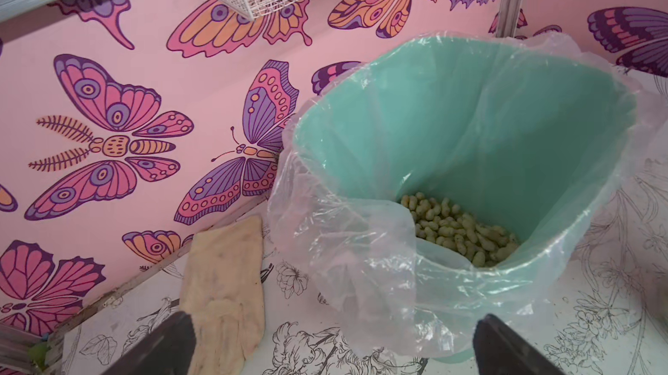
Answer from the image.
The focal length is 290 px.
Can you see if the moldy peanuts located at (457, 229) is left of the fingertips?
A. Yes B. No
B
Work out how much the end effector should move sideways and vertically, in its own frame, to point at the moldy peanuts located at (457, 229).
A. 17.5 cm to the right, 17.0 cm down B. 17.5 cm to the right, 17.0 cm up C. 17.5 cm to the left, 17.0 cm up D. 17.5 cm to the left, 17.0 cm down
A
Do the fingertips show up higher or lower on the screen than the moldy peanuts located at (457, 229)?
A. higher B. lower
B
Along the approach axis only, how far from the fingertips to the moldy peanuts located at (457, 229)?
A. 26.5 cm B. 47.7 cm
A
